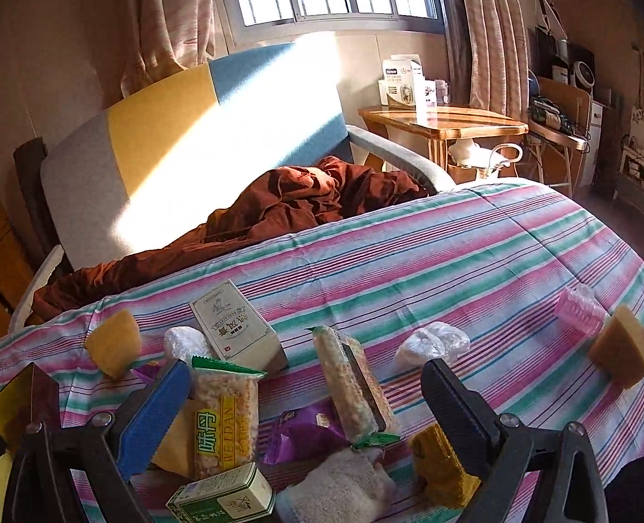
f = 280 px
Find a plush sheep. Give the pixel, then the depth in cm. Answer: not in frame
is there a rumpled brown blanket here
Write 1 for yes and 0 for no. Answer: 1
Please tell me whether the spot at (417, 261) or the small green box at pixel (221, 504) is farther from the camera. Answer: the spot at (417, 261)
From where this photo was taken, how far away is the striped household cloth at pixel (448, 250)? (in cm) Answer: 34.2 centimeters
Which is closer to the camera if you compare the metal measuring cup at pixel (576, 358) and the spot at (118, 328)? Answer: metal measuring cup not found
